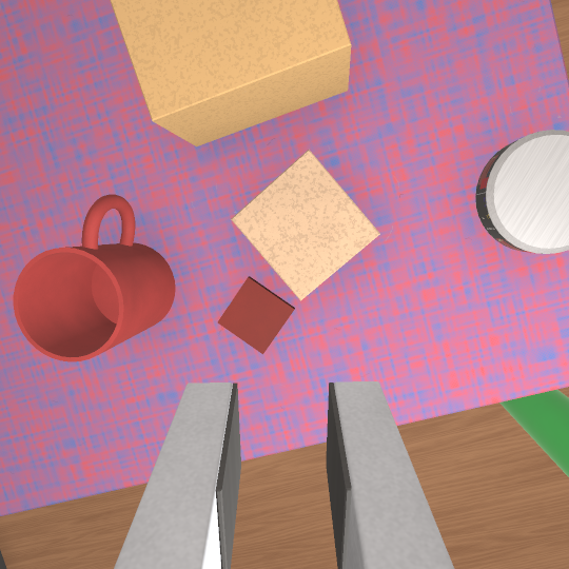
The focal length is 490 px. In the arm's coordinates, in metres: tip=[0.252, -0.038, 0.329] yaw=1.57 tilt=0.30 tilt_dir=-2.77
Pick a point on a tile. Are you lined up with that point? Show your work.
Tile: pixel (256, 315)
Spot straight below the gripper: (323, 279)
Gap right in the image ~ -0.053 m
Gap up in the image ~ -0.029 m
Image right, in the arm's axes = (cos(yaw), sin(yaw)) = (cos(1.57), sin(1.57)) = (0.001, 1.000)
Image up, in the arm's axes = (-sin(yaw), cos(yaw)) = (-1.000, 0.001)
Move = gap right * image right + gap up * image up = -0.053 * (0.001, 1.000) + (-0.029) * (-1.000, 0.001) = (0.029, -0.053) m
Goal = tip + move = (0.252, -0.038) + (0.029, -0.053) = (0.281, -0.091) m
Length of the move = sqrt(0.029**2 + (-0.053)**2) = 0.060 m
Lined up (within 0.02 m)? 0.060 >= 0.02, so no
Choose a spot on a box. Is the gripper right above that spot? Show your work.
Box: pixel (305, 226)
Spot straight below the gripper: (323, 279)
Gap right in the image ~ -0.012 m
Gap up in the image ~ 0.043 m
Image right, in the arm's axes = (cos(yaw), sin(yaw)) = (cos(1.57), sin(1.57)) = (0.001, 1.000)
Image up, in the arm's axes = (-sin(yaw), cos(yaw)) = (-1.000, 0.001)
Move = gap right * image right + gap up * image up = -0.012 * (0.001, 1.000) + 0.043 * (-1.000, 0.001) = (-0.043, -0.012) m
Goal = tip + move = (0.252, -0.038) + (-0.043, -0.012) = (0.209, -0.050) m
Length of the move = sqrt((-0.043)**2 + (-0.012)**2) = 0.045 m
Lined up (within 0.02 m)? 0.045 >= 0.02, so no
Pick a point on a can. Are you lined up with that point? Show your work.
Can: pixel (545, 192)
Spot straight below the gripper: (323, 279)
Gap right in the image ~ 0.153 m
Gap up in the image ~ 0.065 m
Image right, in the arm's axes = (cos(yaw), sin(yaw)) = (cos(1.57), sin(1.57)) = (0.001, 1.000)
Image up, in the arm's axes = (-sin(yaw), cos(yaw)) = (-1.000, 0.001)
Move = gap right * image right + gap up * image up = 0.153 * (0.001, 1.000) + 0.065 * (-1.000, 0.001) = (-0.065, 0.153) m
Goal = tip + move = (0.252, -0.038) + (-0.065, 0.153) = (0.187, 0.115) m
Length of the move = sqrt((-0.065)**2 + 0.153**2) = 0.166 m
Lined up (within 0.02 m)? 0.166 >= 0.02, so no
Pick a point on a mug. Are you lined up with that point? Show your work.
Mug: pixel (85, 297)
Spot straight below the gripper: (323, 279)
Gap right in the image ~ -0.192 m
Gap up in the image ~ -0.015 m
Image right, in the arm's axes = (cos(yaw), sin(yaw)) = (cos(1.57), sin(1.57)) = (0.001, 1.000)
Image up, in the arm's axes = (-sin(yaw), cos(yaw)) = (-1.000, 0.001)
Move = gap right * image right + gap up * image up = -0.192 * (0.001, 1.000) + (-0.015) * (-1.000, 0.001) = (0.015, -0.192) m
Goal = tip + move = (0.252, -0.038) + (0.015, -0.192) = (0.267, -0.230) m
Length of the move = sqrt(0.015**2 + (-0.192)**2) = 0.193 m
Lined up (within 0.02 m)? 0.193 >= 0.02, so no
